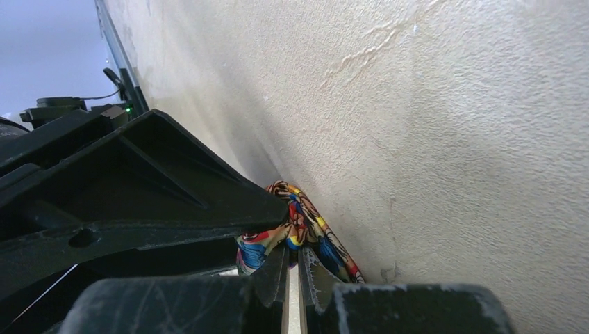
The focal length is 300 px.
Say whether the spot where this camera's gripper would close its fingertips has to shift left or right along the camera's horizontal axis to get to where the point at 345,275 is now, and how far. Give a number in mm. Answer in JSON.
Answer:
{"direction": "right", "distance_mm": 22}

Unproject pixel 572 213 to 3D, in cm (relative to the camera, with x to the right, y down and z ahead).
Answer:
(5.7, 0.9, 6.2)

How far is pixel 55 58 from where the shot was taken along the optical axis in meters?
0.650

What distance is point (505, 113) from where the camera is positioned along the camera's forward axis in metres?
0.067

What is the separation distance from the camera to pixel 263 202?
0.461 ft

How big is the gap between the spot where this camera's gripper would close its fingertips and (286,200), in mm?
23

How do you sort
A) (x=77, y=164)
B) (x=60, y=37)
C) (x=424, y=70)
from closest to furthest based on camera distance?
(x=424, y=70) → (x=77, y=164) → (x=60, y=37)

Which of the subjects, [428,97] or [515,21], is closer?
[515,21]

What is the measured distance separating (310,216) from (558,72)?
0.105 m

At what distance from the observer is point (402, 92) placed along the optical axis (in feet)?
0.290

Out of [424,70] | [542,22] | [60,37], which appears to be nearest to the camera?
[542,22]

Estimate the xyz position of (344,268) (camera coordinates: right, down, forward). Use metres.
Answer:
(0.020, 0.043, 0.132)

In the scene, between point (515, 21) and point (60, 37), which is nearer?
point (515, 21)

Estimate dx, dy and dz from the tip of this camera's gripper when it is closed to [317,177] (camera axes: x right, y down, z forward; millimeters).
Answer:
(10, -33, -10)

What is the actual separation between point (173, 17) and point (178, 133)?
6.49 inches

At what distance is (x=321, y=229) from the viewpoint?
0.464ft

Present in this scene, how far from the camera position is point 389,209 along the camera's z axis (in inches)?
4.15

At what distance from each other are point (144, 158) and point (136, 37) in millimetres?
365

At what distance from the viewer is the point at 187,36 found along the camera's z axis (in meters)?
0.234

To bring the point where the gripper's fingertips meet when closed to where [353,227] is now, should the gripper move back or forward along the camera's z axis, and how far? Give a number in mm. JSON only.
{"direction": "back", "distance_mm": 22}

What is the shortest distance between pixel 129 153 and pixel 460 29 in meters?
0.124

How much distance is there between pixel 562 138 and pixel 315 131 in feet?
0.274

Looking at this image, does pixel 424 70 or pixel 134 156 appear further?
pixel 134 156

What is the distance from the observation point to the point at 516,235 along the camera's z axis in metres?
0.073

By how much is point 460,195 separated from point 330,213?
0.062m

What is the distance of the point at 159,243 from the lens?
0.116 meters

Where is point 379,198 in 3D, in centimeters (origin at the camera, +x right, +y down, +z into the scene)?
(2.9, 1.0, 10.8)
